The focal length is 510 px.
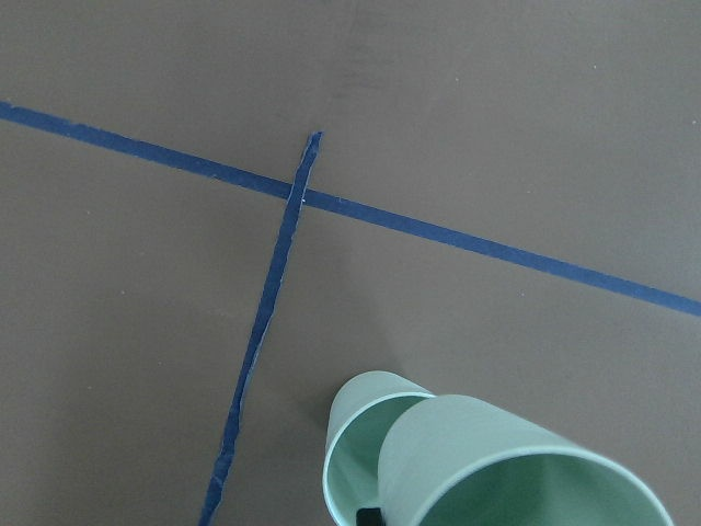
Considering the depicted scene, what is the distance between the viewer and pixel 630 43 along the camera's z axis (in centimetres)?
32.1

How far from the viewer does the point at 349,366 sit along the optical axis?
315 millimetres

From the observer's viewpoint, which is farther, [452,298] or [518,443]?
[452,298]

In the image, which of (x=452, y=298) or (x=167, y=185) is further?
(x=452, y=298)

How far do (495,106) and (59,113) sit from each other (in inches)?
10.06

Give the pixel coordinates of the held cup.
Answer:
(497,460)

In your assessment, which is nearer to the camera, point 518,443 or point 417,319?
point 518,443

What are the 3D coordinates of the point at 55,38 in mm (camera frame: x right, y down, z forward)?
(-165, -127, 284)

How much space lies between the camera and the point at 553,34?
1.032ft

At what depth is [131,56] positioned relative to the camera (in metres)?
0.289

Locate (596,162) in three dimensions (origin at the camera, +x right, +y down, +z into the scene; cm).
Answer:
(15.7, -6.5, 32.4)

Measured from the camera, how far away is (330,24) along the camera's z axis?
11.81 inches

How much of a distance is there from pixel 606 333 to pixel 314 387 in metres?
0.193

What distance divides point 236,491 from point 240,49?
10.40 inches

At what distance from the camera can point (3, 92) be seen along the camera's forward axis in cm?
28.2

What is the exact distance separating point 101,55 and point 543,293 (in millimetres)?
301

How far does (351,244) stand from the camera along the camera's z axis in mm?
310

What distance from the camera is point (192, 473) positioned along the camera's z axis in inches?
12.10
